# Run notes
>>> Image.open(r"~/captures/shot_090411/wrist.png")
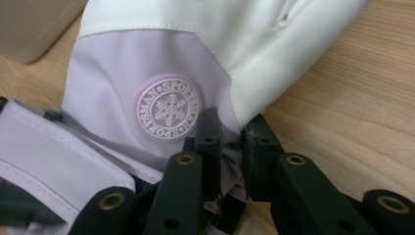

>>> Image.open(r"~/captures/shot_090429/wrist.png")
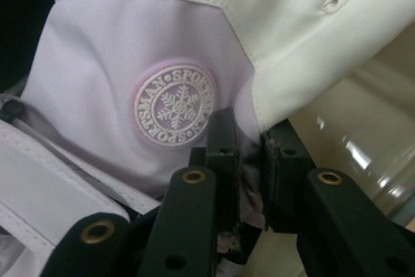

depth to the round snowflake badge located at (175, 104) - 8.7 cm
